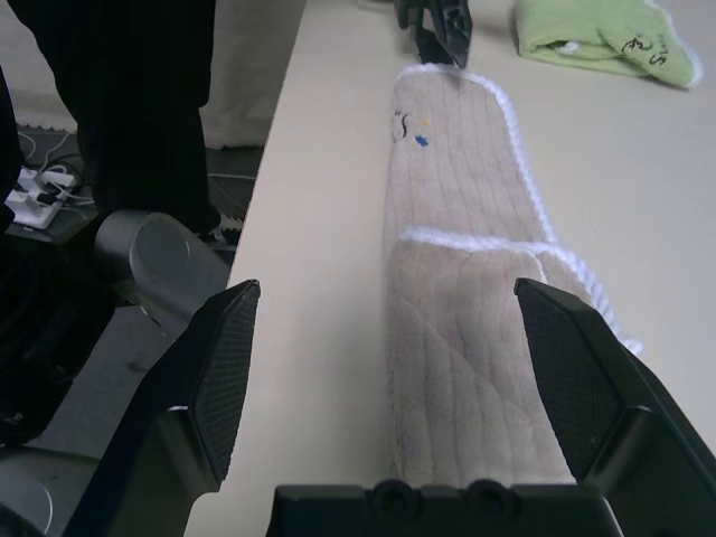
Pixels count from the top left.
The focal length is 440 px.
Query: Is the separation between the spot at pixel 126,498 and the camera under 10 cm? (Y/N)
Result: Y
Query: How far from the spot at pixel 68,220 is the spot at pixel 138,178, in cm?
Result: 58.0 cm
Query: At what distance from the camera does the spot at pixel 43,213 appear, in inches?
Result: 45.8 in
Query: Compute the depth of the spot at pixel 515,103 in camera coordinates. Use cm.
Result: 40.0 cm
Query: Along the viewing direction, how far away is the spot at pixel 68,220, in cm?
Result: 119.4 cm
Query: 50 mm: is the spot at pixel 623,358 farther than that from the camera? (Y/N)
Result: Y
